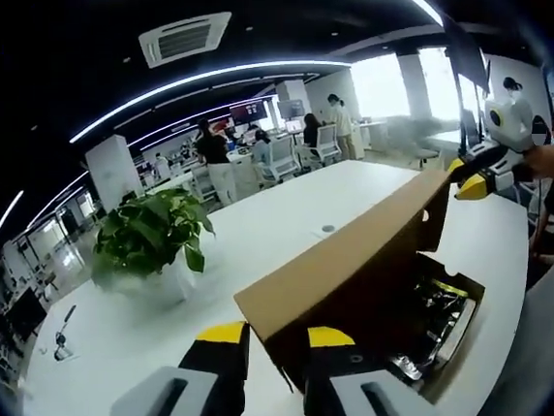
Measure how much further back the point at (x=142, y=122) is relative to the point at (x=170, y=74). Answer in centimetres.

184

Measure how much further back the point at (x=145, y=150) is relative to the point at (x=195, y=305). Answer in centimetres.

491

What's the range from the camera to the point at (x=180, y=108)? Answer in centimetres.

501

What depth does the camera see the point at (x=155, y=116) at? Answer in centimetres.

471

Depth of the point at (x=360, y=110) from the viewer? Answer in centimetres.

455

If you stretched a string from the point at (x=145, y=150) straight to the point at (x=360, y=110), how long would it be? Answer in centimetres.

635

